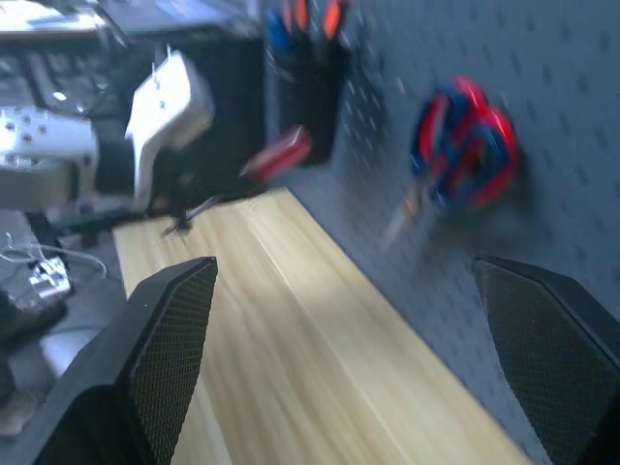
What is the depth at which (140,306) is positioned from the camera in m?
0.072

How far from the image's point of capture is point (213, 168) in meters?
0.308

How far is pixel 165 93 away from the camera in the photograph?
0.844ft

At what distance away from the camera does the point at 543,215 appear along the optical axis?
0.816 feet

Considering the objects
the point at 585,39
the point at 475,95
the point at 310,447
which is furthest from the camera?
the point at 310,447

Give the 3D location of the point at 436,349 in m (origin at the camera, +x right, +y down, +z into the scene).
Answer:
(0.135, 0.120, 0.395)

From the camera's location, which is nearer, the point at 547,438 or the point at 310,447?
the point at 547,438

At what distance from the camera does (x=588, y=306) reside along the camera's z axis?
0.069 meters

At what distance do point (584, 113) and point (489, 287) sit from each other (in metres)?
0.178

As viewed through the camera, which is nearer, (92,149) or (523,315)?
(523,315)

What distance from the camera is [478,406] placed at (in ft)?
1.170

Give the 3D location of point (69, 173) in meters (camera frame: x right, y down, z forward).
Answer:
(-0.158, -0.040, 0.253)

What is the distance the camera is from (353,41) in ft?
1.206

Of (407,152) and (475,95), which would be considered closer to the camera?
(475,95)

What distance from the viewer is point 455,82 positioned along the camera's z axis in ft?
0.911

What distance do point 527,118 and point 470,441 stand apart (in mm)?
272

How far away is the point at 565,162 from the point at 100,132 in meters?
0.307

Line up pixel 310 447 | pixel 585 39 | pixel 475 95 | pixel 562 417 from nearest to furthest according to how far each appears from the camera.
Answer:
1. pixel 562 417
2. pixel 585 39
3. pixel 475 95
4. pixel 310 447

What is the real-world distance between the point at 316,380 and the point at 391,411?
0.076 meters

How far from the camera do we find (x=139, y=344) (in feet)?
0.207

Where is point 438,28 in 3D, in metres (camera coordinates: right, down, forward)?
(0.097, -0.151, 0.279)

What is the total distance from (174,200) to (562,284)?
274 mm

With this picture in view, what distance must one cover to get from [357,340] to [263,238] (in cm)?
21.0
